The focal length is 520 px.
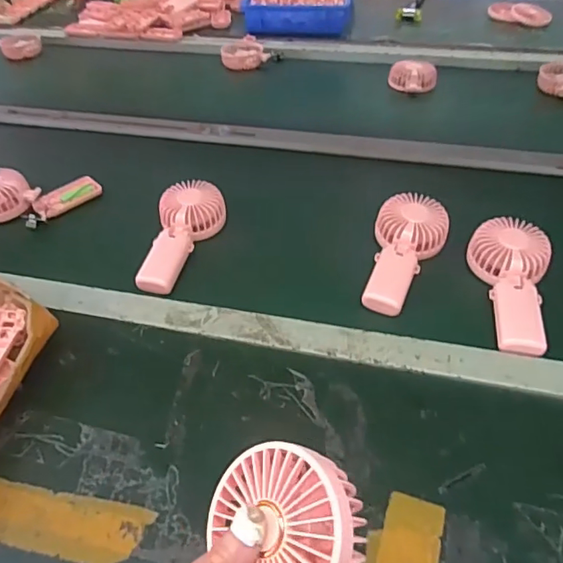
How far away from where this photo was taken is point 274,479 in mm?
282

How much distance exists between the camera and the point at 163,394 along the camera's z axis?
52.1 cm

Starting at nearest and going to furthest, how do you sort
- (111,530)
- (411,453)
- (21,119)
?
(111,530), (411,453), (21,119)

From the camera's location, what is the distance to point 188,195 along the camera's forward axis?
684 millimetres

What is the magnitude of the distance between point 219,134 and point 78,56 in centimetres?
62.4

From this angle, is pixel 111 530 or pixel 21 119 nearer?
pixel 111 530

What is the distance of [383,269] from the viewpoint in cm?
61.5

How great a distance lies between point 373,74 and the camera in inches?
44.19

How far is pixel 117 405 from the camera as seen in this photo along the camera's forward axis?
20.16 inches

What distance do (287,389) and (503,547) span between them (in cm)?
22.3

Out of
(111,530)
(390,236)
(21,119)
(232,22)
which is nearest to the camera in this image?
(111,530)

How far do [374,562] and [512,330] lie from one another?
0.283m

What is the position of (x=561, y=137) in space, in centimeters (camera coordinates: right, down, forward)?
(55.9, -28.8, 104.7)

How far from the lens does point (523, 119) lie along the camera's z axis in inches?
41.09

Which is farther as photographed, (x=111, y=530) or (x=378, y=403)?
(x=378, y=403)

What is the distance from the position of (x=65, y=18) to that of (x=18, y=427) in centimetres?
132.7

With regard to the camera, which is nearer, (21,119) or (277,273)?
(277,273)

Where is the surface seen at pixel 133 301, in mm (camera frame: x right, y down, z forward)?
(-177, 23, 611)

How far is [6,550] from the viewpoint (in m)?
0.418

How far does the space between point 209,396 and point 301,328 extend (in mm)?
125

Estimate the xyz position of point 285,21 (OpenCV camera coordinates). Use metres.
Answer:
(0.008, -0.622, 1.220)

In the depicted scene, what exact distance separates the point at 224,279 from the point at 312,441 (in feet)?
1.355

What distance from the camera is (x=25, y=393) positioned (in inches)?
20.57
